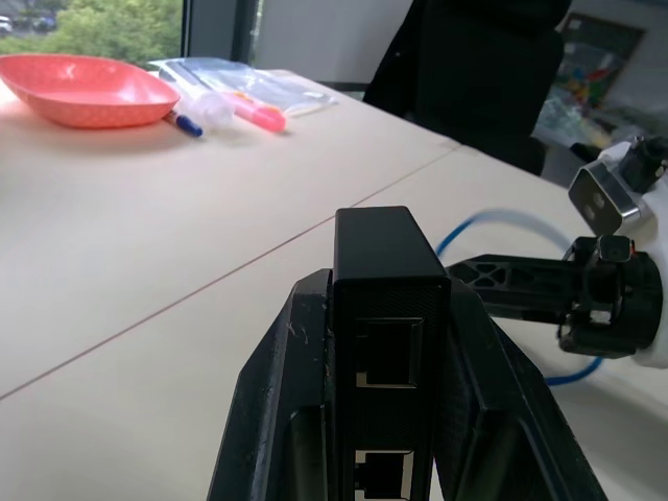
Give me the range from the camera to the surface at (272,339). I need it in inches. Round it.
Roughly 3 inches from the viewpoint.
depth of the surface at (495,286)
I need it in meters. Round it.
It's roughly 0.17 meters from the lens.
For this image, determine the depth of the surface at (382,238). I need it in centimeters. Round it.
It's roughly 9 centimeters from the lens.
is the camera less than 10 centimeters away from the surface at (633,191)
No
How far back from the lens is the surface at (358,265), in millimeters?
I'd say 76 millimeters.
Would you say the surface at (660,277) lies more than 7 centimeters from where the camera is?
Yes
